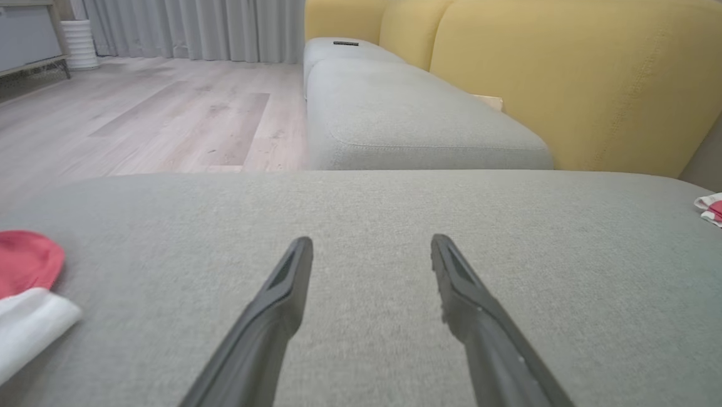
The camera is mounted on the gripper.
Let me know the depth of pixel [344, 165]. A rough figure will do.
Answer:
633 mm
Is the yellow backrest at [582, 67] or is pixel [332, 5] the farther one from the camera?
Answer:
pixel [332, 5]
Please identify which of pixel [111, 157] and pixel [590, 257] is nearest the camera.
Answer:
pixel [590, 257]
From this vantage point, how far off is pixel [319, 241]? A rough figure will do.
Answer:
275 mm
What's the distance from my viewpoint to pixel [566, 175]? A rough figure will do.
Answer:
480 mm
